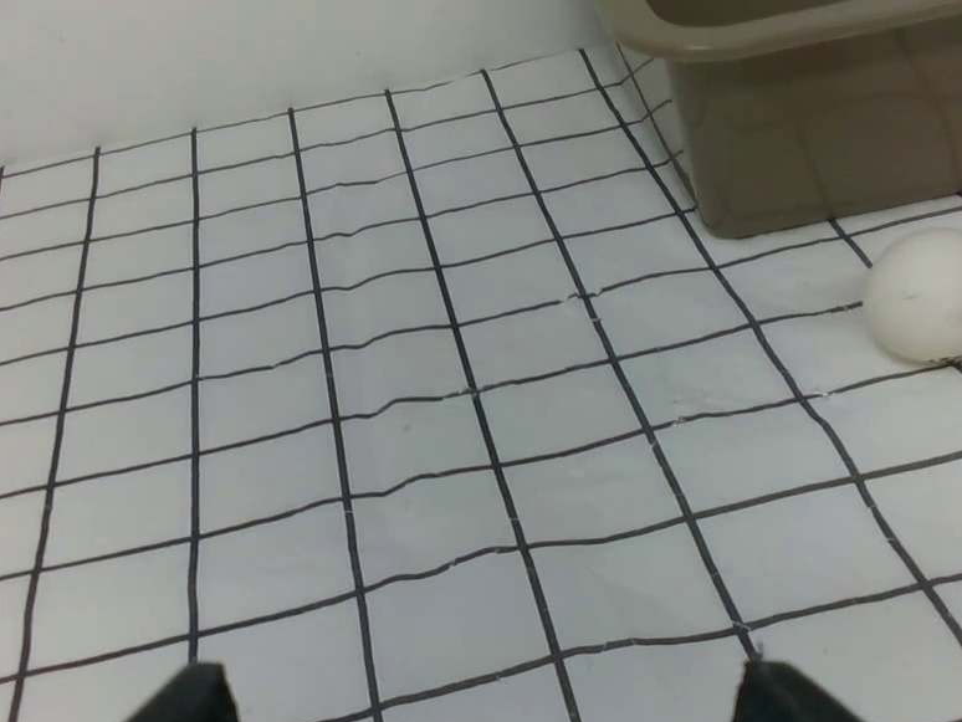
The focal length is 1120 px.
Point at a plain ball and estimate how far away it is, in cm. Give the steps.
Position in the image: (937, 277)
Endpoints: (935, 229), (935, 362)
Size in pixels = 362 − 229 = 133 px
Real size ≈ 4.0 cm
Depth = focal length × real size / size in pixels = 1120 × 4.0 / 133 = 33.7 cm
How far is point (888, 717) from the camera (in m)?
0.263
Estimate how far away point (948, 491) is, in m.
0.311
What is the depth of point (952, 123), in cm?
38.8
